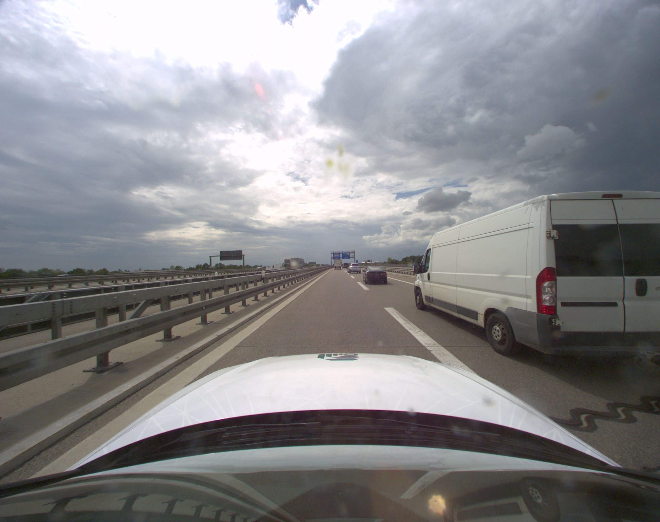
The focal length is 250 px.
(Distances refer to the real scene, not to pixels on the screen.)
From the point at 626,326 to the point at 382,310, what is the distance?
18.6ft

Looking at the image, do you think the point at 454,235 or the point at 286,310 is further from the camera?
the point at 286,310

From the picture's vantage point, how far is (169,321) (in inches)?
176

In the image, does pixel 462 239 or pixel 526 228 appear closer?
pixel 526 228

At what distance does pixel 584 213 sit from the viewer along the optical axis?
8.87 feet

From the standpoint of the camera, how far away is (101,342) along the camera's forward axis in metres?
3.11

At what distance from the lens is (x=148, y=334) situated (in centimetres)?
388

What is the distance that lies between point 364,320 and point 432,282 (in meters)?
2.16

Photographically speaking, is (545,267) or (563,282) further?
(545,267)

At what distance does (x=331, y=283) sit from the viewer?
1940 cm

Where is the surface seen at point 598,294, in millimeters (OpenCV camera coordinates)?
(2817, 369, 2640)

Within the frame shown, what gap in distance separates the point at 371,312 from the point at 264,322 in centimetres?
318

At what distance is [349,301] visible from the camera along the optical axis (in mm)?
9950

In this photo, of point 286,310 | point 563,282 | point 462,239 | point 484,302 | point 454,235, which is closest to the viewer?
point 563,282

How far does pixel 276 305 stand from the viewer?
9.13m

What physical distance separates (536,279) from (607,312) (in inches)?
29.9

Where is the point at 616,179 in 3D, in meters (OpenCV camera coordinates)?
(3.13, -0.88, 2.74)

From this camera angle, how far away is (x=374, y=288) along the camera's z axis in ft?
48.6

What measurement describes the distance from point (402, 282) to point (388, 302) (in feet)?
35.0

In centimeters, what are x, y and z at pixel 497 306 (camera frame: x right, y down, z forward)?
(268, 77, 407)

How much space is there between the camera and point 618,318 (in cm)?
264

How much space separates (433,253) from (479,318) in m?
2.77

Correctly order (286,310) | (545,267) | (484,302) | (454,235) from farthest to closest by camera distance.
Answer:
(286,310) > (454,235) > (484,302) > (545,267)
